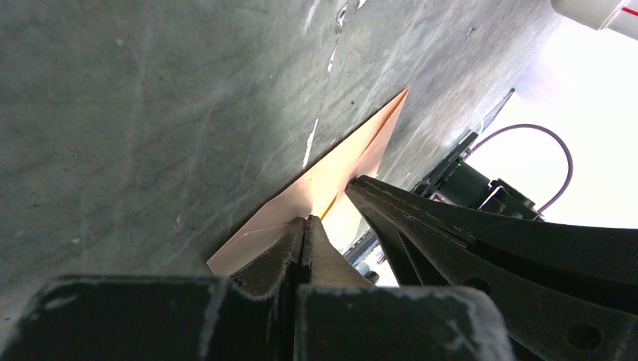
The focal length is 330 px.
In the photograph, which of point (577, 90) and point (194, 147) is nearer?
point (194, 147)

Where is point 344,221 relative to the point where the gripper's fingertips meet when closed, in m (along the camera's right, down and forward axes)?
(0.024, 0.009, 0.073)

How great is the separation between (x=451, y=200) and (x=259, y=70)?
482 millimetres

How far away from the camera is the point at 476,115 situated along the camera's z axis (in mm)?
439

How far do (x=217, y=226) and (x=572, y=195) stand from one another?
79.7 cm

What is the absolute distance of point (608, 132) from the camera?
57.9 cm

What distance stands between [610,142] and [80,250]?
2.565 feet

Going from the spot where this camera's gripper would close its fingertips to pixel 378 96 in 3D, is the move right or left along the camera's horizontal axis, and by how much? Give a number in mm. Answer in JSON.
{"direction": "right", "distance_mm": 30}

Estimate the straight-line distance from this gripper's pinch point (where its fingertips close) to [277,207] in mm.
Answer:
31

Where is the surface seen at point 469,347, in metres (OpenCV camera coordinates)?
(0.014, 0.015, 0.030)

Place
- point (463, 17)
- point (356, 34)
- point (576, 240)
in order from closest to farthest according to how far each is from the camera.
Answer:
point (356, 34) → point (576, 240) → point (463, 17)

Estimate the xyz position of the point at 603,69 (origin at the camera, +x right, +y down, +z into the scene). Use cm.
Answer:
(48.3, -19.2, 54.5)

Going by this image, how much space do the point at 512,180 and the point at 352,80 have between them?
0.771m

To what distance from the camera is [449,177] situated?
1.607 feet

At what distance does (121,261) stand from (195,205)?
0.021 m

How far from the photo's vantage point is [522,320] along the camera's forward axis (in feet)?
0.327

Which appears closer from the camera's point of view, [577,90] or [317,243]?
[317,243]

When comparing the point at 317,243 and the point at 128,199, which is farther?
the point at 317,243

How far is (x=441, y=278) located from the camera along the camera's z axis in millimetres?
142

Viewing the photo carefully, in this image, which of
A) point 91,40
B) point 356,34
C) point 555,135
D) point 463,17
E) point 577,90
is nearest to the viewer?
point 91,40

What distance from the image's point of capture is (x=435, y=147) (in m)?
0.339

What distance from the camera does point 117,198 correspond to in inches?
2.45

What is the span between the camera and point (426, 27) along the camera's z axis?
0.121 m

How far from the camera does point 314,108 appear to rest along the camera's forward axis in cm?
9.8

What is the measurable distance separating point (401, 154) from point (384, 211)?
0.090m

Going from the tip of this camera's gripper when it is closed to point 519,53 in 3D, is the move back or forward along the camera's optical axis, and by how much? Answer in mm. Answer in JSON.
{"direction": "forward", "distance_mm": 221}

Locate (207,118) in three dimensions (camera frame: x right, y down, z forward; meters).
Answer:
(-0.023, -0.013, 0.067)
